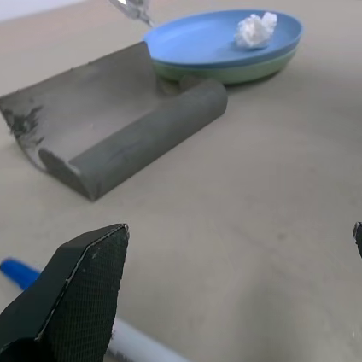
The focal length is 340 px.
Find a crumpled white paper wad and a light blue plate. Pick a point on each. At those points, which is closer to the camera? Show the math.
Crumpled white paper wad: pixel (255, 28), depth ≈ 38.5 cm
Light blue plate: pixel (222, 43), depth ≈ 42.5 cm
Compare the depths: 38.5 < 42.5
Closer to the camera: crumpled white paper wad
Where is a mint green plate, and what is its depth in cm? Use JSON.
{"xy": [229, 73], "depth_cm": 33.8}
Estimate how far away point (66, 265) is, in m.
0.072
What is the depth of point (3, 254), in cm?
19.4
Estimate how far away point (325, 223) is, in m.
0.197
